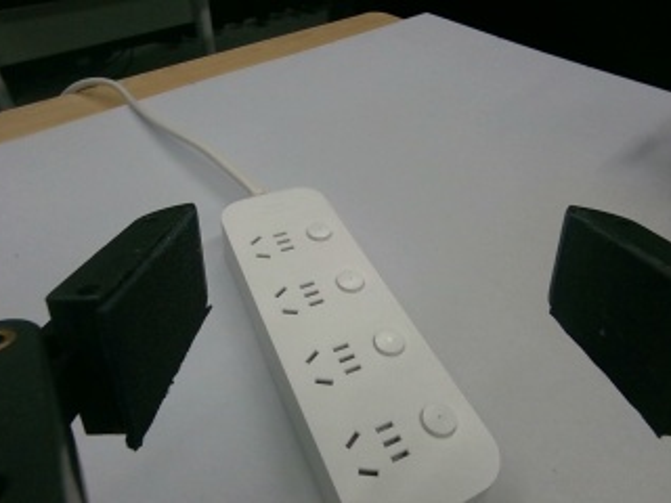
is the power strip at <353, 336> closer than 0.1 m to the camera no
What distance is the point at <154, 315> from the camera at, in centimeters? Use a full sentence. The point at <154, 315> has a depth from the camera of 8.2 cm.
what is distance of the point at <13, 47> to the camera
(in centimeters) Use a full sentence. Seen from the camera, the point at <13, 47> lies at a depth of 143.1 cm.
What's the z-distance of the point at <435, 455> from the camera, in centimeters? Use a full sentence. The distance from the camera to the point at <435, 455> is 17.9 cm.
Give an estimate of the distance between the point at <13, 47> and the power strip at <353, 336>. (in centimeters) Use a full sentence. The power strip at <353, 336> lies at a distance from the point at <13, 47> of about 171.8 cm.
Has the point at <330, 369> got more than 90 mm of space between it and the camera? yes
